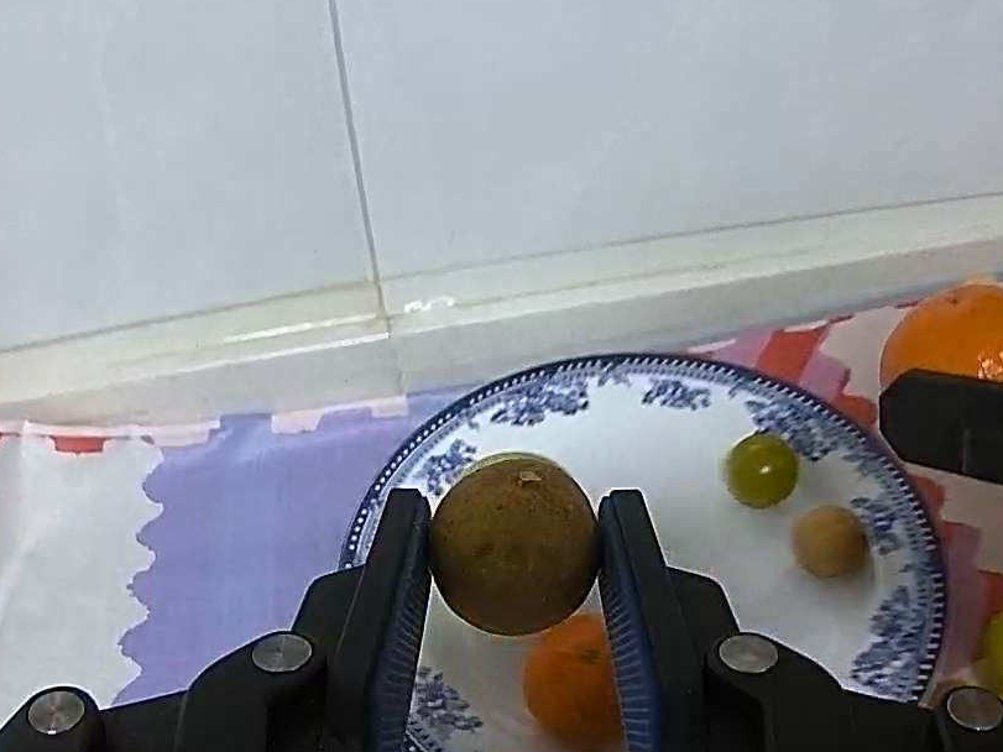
In a nearest-first ordering of the green fruit at (759, 471) and the brownish-green round fruit at (515, 544) by distance from the camera, would placing the brownish-green round fruit at (515, 544) first be correct or wrong?
Options: correct | wrong
=> correct
Which would survive longer if the image were gradually cropped from the right: the small tan fruit at (830, 538) or the brownish-green round fruit at (515, 544)?
Options: the brownish-green round fruit | the small tan fruit
=> the brownish-green round fruit
To drag the green fruit at (759, 471) away from the brownish-green round fruit at (515, 544), should I pull it rightward in the picture?
Options: yes | no
=> yes
If the camera's view of one object were obstructed by the other after lining them up, which would be getting obstructed, the green fruit at (759, 471) or the brownish-green round fruit at (515, 544)?
Options: the brownish-green round fruit | the green fruit
=> the green fruit
